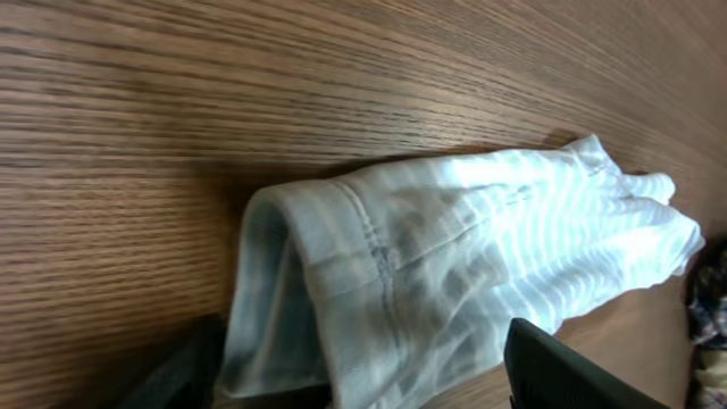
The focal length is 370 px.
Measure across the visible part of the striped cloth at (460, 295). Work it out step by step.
Real size ≈ 8.2 cm
Edges: (442, 158), (471, 378)
Size in the image = √((471 - 442)² + (378 - 158)²) = 222 px
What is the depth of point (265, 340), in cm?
10.0
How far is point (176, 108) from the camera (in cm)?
8.1
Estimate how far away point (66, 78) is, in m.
0.070
